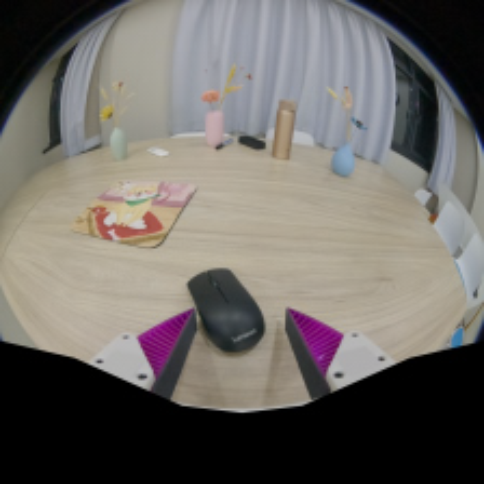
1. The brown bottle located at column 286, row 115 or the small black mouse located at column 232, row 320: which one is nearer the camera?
The small black mouse.
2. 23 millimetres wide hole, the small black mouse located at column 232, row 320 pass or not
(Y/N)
N.
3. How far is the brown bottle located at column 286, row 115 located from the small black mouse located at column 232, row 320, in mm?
About 595 millimetres.
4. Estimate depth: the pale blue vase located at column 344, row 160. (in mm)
About 515 millimetres.
